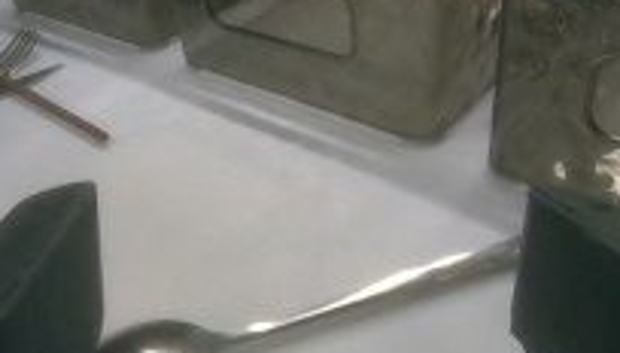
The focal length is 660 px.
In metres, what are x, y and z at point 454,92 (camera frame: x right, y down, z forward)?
(0.057, -0.033, 0.270)

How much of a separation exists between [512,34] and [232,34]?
0.137 meters

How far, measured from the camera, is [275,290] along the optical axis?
0.221m

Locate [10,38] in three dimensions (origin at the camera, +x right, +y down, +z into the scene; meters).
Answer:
(-0.191, -0.088, 0.404)

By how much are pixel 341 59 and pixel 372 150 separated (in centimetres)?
3.9

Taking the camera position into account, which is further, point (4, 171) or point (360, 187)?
point (4, 171)

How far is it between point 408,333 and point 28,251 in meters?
0.149

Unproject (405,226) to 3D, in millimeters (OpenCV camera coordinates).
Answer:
(33, 18, 239)

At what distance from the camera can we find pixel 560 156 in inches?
9.07

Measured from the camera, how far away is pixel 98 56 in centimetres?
37.0

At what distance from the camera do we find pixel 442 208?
0.805ft

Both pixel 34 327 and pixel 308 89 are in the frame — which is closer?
pixel 34 327

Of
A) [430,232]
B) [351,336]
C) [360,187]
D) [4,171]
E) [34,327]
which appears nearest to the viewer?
[34,327]

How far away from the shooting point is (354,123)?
11.53 inches

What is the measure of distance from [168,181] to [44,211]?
190 millimetres

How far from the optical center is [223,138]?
0.293 meters

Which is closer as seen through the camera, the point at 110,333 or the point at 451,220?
the point at 110,333

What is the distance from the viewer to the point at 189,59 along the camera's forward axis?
342 millimetres

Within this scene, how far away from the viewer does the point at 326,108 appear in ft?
0.969

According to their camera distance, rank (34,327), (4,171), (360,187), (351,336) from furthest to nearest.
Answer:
(4,171), (360,187), (351,336), (34,327)

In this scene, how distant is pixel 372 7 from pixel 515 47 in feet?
0.183

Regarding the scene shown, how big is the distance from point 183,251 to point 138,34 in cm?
17.2

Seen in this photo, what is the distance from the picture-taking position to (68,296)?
8.0 centimetres
